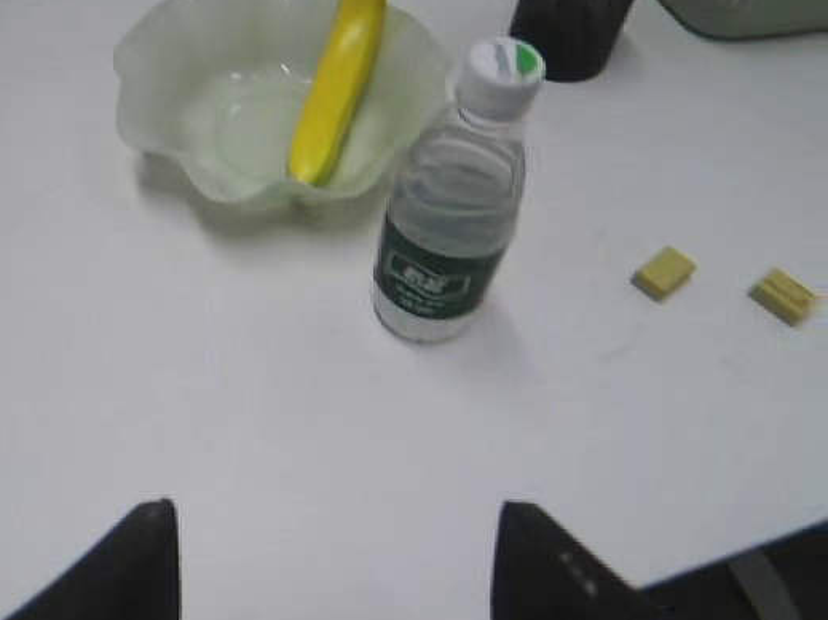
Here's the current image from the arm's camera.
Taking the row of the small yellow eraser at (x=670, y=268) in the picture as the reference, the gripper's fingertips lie below it.
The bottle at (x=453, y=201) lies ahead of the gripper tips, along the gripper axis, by 25 cm.
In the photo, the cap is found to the right of the gripper.
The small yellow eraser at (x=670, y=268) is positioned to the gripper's right.
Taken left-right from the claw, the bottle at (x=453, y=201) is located 6 cm right.
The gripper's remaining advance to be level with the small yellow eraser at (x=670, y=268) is 35 cm.
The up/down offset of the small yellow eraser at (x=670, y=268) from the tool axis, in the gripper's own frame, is 5 cm down.
